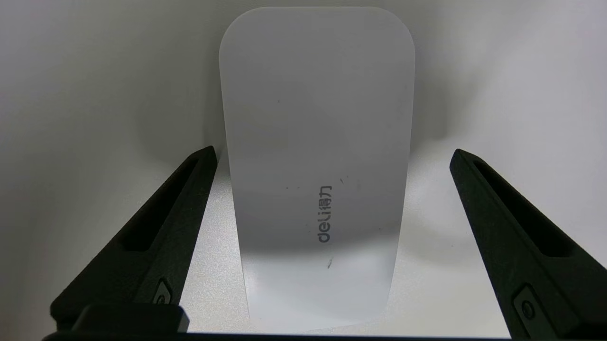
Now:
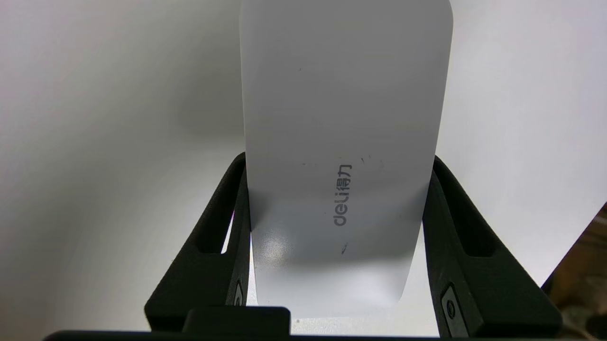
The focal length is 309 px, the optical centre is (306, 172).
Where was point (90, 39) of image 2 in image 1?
out of view
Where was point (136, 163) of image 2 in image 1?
[108, 150]
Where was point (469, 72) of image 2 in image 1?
[571, 45]
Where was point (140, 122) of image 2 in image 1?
[111, 93]
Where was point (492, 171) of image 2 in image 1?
[565, 175]
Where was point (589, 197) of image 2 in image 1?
out of view
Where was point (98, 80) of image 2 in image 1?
[40, 25]
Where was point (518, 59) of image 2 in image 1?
out of view
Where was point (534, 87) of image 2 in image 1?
out of view
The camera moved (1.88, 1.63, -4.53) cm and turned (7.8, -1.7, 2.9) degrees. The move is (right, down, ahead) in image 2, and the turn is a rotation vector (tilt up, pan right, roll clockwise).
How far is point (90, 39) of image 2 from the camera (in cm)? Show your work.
In image 1: out of view, so can't triangulate
Depth by eye ~ 14.4 cm
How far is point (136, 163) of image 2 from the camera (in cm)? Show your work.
In image 1: (108, 150)
Lens distortion: small
Corrected for the turn = (108, 150) rotated by (-7.8, 1.7, -2.9) degrees = (121, 202)
Shift in y = 202 - 163 = 39 px
Pixels from centre = 202 - 172 = 30 px
Depth = (focal length * move down - pixels from centre * move ahead) / shift = (309 * 1.63 - 30 * (-4.53)) / 39 = (503.67 - (-135.9)) / 39 = 639.57 / 39 = 16.4 cm
